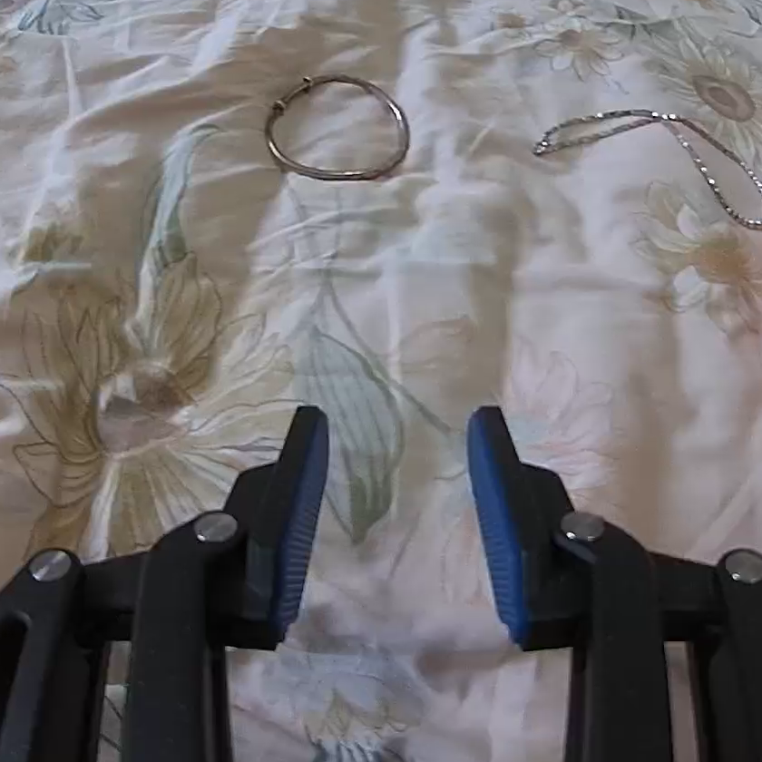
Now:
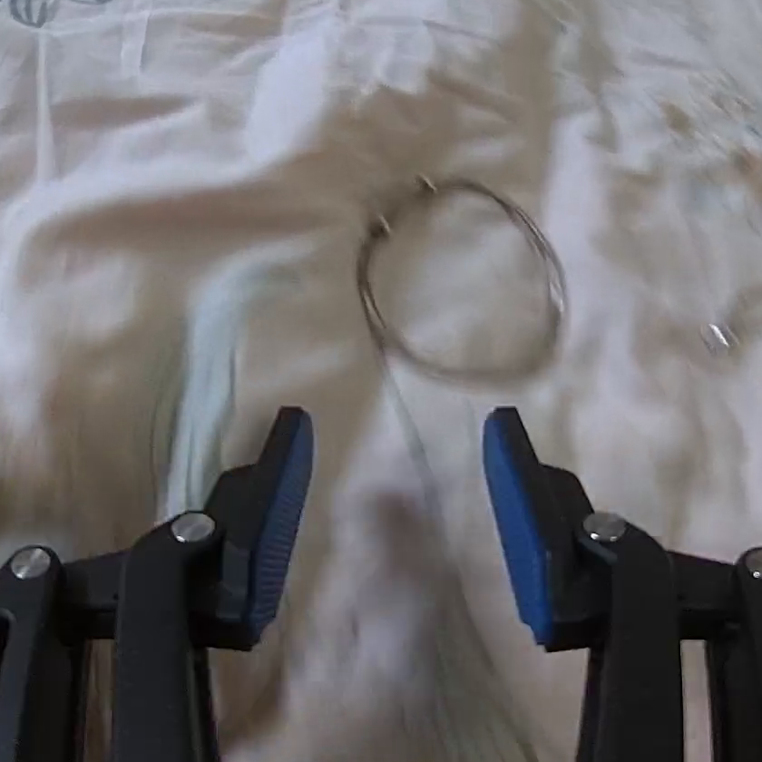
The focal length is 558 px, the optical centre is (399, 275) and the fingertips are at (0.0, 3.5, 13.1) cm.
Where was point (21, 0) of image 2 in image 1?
[44, 24]
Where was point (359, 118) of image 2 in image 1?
[256, 45]
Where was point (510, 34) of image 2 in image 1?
out of view
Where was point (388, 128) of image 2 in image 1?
[276, 50]
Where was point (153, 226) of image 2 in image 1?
[139, 114]
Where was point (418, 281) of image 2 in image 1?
[304, 132]
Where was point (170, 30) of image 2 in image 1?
[144, 26]
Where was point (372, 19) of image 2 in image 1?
out of view
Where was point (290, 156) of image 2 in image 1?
[213, 65]
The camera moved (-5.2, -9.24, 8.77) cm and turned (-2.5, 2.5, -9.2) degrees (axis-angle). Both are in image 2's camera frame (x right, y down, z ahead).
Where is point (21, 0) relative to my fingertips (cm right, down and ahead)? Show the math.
Match in image 1: (44, 24)
Lens distortion: too large to triangulate
Depth ≈ 17.1 cm
Right of the camera ≈ -15.7 cm
Down from the camera ≈ -11.4 cm
From the fingertips = (right, down, depth) − fingertips = (-15.7, -11.4, 17.1) − (0.0, 3.5, 13.1) = (-15.7, -14.9, 4.0) cm
Between the fingers? no
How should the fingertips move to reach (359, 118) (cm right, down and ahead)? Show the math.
Match in image 1: (256, 45)
Lens distortion: too large to triangulate
Depth ≈ 16.9 cm
Right of the camera = (x − centre x) × depth ÷ focal length = (359 − 399) × 16.9 ÷ 558 = -1.2 cm
Down from the camera = (y − centre y) × depth ÷ focal length = (118 − 275) × 16.9 ÷ 558 = -4.8 cm
From the fingertips = (right, down, depth) − fingertips = (-1.2, -4.8, 16.9) − (0.0, 3.5, 13.1) = (-1.2, -8.3, 3.8) cm
Between the fingers? no
